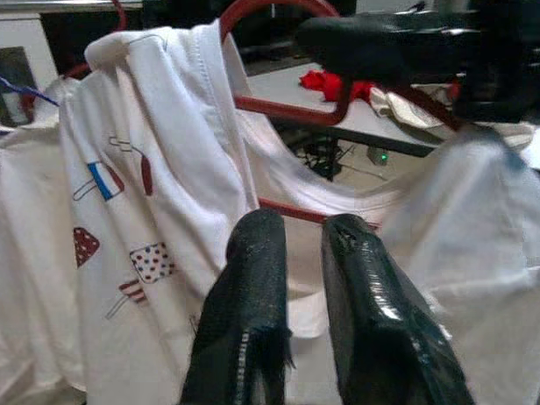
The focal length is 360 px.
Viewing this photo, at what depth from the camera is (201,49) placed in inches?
8.91

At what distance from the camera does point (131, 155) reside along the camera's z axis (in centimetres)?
23.8

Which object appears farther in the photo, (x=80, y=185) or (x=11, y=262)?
(x=11, y=262)

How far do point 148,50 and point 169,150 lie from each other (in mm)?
64

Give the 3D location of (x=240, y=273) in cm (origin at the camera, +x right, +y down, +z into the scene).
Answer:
(-0.6, 1.4, 6.9)

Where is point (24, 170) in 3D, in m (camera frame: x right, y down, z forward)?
(-0.356, -0.047, 0.515)

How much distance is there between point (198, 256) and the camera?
231 mm

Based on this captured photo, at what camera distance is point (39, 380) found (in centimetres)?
67.4

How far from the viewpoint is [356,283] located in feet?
0.219

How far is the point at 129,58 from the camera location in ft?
0.735

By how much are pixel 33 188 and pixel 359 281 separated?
1.937ft

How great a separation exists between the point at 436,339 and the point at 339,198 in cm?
17.7

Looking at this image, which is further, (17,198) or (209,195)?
(17,198)

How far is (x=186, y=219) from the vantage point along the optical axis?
221 mm

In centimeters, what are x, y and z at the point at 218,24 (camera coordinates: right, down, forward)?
(-3.2, -11.3, 22.3)

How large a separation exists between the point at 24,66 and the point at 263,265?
1108 mm

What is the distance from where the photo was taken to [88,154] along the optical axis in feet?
0.886

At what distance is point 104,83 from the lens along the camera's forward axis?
0.796ft

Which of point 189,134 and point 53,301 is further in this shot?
point 53,301

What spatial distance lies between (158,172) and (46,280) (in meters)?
0.484

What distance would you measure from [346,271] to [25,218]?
1.974 feet
